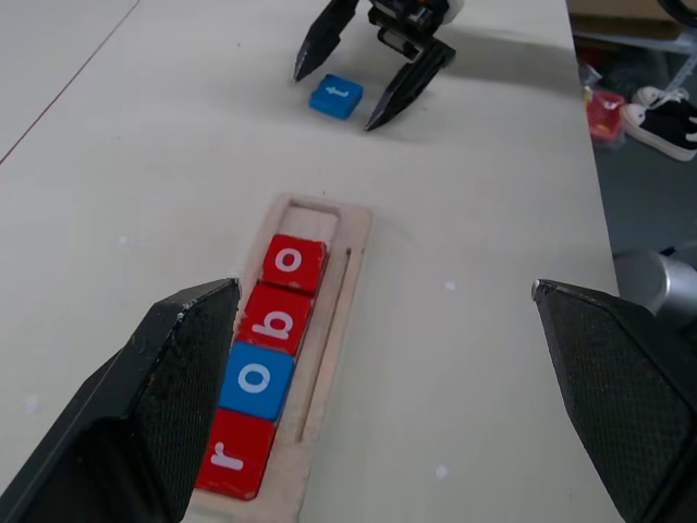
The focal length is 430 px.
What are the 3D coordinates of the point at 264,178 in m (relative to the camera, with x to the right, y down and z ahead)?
(-0.053, -0.054, 0.272)

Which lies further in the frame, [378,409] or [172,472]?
[378,409]

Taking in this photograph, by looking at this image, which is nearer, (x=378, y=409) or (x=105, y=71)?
(x=378, y=409)

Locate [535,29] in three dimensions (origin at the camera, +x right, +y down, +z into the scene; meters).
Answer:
(0.171, -0.215, 0.390)

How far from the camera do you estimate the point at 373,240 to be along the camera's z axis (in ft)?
0.83

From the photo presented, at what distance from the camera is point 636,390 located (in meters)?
0.07

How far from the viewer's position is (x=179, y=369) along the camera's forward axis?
0.07 metres

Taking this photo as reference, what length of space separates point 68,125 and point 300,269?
198 millimetres

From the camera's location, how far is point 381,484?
183mm

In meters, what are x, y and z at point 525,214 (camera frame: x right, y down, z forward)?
(0.111, -0.031, 0.269)

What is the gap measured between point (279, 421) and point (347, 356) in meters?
0.04

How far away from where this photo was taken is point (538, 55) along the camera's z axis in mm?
369

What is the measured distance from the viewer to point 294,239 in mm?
237

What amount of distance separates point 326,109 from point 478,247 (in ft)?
0.48

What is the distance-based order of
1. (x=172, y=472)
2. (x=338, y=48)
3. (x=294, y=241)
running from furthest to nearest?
1. (x=338, y=48)
2. (x=294, y=241)
3. (x=172, y=472)

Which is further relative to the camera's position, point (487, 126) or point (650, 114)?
point (650, 114)

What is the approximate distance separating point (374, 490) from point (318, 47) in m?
0.29

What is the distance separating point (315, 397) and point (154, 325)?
14.0cm

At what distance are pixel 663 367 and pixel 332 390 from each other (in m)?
0.16

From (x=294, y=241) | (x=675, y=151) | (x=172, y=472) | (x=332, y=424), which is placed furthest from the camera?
(x=675, y=151)

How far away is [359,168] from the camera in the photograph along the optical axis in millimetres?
282

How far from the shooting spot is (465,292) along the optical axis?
236 mm

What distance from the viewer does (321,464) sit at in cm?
18.7
